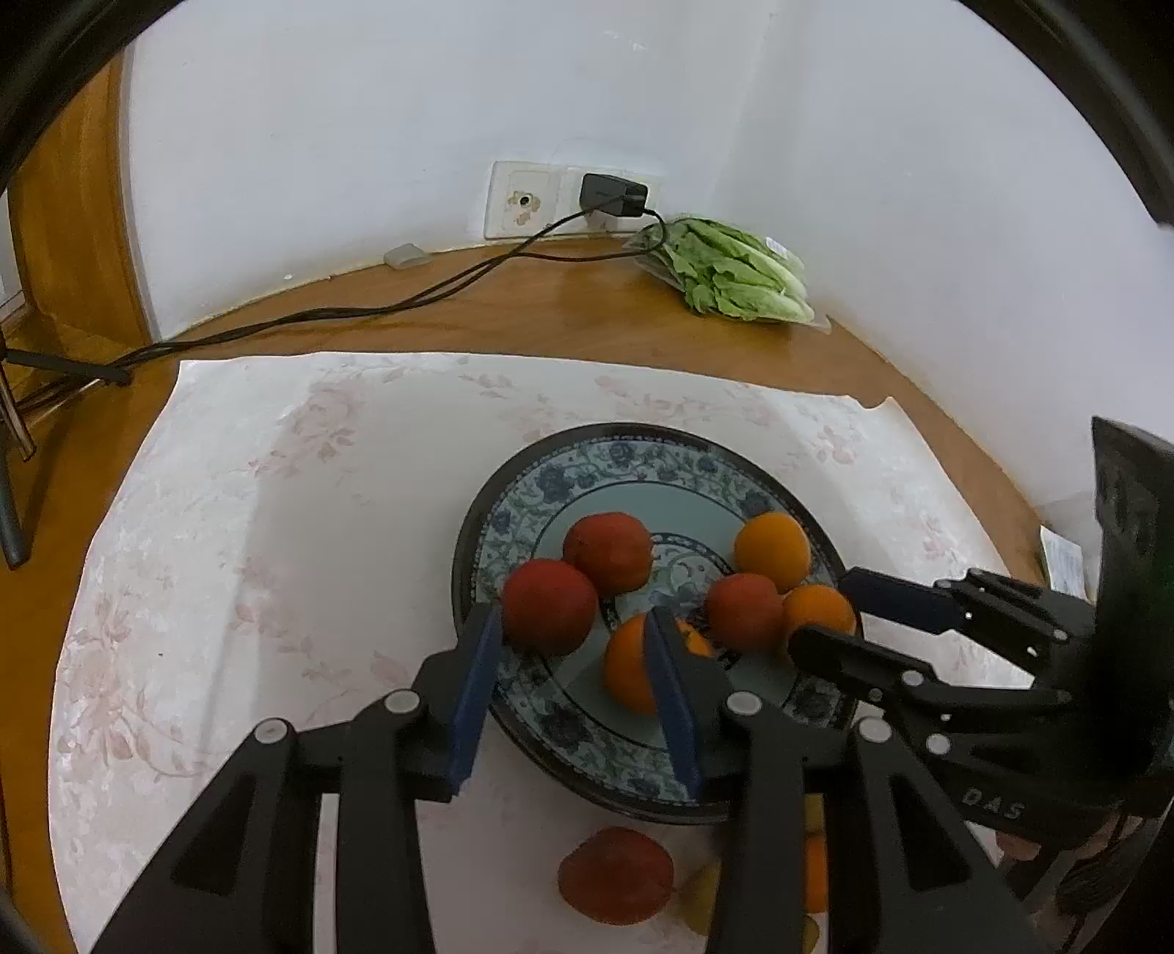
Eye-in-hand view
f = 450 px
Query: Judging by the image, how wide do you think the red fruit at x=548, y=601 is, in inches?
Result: 1.2 inches
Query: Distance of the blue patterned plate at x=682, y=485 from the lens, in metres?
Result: 0.216 metres
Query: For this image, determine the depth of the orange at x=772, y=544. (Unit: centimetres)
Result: 17.1 centimetres
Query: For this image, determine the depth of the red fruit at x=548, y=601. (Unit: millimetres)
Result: 134 millimetres
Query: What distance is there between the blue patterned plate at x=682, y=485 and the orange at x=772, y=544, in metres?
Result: 0.059 metres
